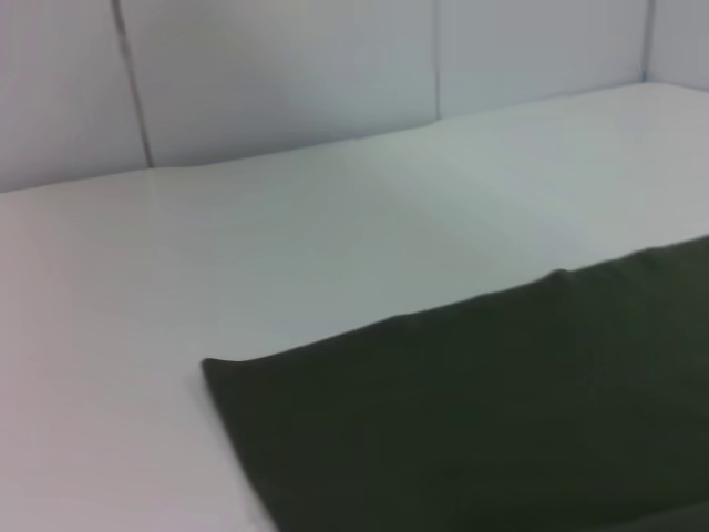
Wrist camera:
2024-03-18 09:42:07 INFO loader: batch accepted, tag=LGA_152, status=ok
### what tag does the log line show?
LGA_152

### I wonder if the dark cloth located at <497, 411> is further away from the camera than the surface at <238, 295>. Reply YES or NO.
NO

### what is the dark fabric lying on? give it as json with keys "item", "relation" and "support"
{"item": "dark fabric", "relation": "on", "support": "white surface"}

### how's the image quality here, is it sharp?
not really, it's soft and a bit blurry with little fine detail.

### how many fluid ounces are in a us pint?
16 fluid ounces

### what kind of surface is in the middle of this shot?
it's a smooth, plain white surface with pale panels along its back edge.

